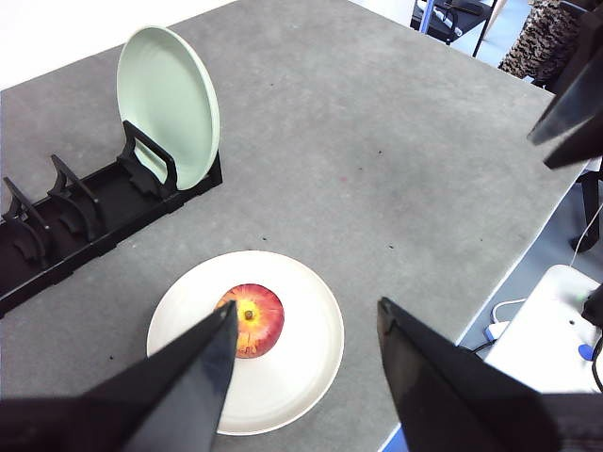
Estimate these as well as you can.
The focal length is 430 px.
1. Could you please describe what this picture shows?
A grey tabletop holds a white plate with a red and yellow apple on it and a black rack with a pale green plate standing in it, with dark gripper fingers at the bottom edge.
2. Estimate the distance from the camera to the plate at pixel column 301, row 377. In cm, please.
44 cm
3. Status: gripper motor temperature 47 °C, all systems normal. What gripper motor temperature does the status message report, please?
The reported gripper motor temperature is 47 °C.
4. Based on this photo, what's the distance between the spot at column 220, row 160 and the plate at pixel column 301, row 377? In cm, please.
35 cm
5. Please compute the straight-line distance between the spot at column 282, row 72 and the apple at pixel column 252, row 318. In cm, please.
53 cm
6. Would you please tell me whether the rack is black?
Yes, the rack is black.
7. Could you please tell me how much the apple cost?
Can't tell from the photo.
